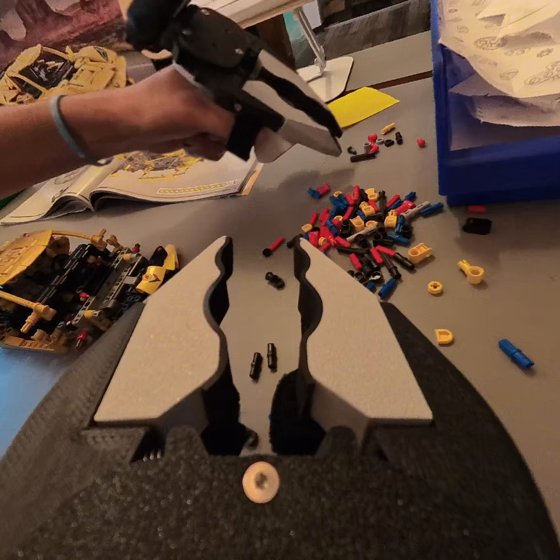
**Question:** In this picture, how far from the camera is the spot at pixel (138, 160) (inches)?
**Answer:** 17.4 inches

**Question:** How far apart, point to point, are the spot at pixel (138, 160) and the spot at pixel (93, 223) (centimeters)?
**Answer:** 11.5 centimeters

